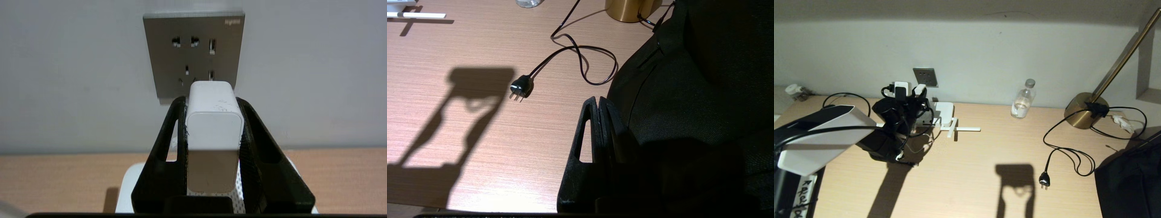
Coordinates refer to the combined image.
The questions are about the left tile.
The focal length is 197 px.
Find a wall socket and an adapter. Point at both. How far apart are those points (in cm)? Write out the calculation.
Wall socket: pixel (193, 54), depth ≈ 17.5 cm
Adapter: pixel (214, 133), depth ≈ 8.7 cm
Offset across the image ≈ 6.1 cm
Depth offset = 17.5 - 8.7 = 8.8 cm
Distance = sqrt(offset across the image^2 + depth offset^2) = sqrt(6.1^2 + 8.8^2) = 10.7 cm
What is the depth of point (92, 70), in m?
0.185
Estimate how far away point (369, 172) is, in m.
0.248
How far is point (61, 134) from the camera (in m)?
0.236
